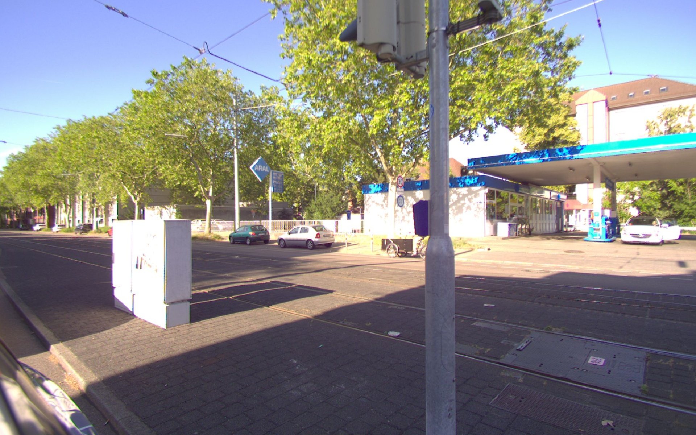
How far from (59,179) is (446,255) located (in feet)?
212

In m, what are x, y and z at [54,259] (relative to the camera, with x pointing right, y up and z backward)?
(-11.73, -1.70, -14.72)

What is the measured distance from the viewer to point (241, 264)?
12.2 metres

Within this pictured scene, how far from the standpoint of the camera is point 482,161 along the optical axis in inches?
889

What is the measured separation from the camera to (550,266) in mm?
12370

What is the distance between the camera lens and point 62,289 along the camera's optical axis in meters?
7.74

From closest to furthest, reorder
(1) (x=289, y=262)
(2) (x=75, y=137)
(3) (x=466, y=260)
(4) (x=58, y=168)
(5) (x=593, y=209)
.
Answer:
(1) (x=289, y=262) → (3) (x=466, y=260) → (5) (x=593, y=209) → (2) (x=75, y=137) → (4) (x=58, y=168)

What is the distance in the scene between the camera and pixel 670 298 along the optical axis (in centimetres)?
623

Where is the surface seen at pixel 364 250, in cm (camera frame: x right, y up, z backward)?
(116, -182, -1964)

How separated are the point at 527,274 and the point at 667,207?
46.3 meters

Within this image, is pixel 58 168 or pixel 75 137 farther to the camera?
pixel 58 168

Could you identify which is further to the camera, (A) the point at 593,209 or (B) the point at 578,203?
(B) the point at 578,203

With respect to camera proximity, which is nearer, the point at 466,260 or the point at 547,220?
the point at 466,260

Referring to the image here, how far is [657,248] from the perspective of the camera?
1605cm

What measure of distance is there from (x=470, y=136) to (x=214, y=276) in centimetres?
1634

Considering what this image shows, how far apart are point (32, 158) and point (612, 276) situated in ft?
254

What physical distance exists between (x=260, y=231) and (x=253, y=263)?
13.9 m

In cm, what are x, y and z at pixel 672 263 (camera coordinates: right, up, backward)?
(1100, -153, -1207)

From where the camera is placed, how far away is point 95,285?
26.4 ft

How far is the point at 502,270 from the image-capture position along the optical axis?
1060cm

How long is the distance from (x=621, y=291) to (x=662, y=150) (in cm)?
1553

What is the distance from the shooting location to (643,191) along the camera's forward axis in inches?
1732

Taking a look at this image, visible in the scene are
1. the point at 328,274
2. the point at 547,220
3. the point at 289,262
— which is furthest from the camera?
the point at 547,220
